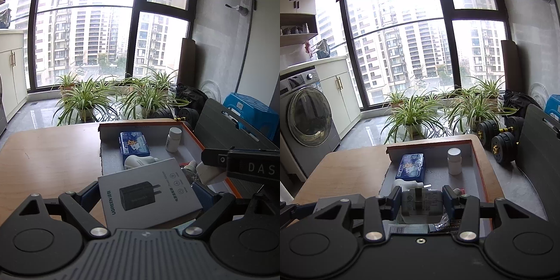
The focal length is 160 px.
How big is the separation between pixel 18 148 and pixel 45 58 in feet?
5.447

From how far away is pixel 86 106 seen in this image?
1150 millimetres

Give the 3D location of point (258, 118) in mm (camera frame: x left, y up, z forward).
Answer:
(-580, 116, 628)

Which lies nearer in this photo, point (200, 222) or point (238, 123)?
point (200, 222)

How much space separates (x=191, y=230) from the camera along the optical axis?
5.8 centimetres

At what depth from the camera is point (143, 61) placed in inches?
69.82

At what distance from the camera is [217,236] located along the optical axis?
50 mm

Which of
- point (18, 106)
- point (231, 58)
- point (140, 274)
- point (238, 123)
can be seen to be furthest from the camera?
point (18, 106)

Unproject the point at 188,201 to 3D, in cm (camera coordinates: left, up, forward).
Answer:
(-3.6, -4.7, 11.3)

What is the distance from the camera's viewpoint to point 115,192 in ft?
0.399

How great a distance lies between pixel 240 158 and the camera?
0.090 m

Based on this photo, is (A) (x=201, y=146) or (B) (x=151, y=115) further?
(B) (x=151, y=115)

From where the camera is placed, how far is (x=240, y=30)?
0.923 m

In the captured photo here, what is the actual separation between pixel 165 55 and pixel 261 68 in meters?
1.211

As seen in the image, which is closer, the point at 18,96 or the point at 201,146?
the point at 201,146

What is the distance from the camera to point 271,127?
2.266 feet

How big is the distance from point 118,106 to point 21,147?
95.0cm

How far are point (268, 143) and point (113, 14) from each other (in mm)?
1870

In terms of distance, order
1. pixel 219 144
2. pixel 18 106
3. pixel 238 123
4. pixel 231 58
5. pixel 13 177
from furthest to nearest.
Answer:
pixel 18 106
pixel 231 58
pixel 219 144
pixel 238 123
pixel 13 177

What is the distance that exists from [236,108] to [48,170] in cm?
86.6

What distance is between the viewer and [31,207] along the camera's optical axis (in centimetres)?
7.4

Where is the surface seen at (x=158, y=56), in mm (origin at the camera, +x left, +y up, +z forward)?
(-213, 1027, 1762)

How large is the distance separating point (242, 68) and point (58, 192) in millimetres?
1417
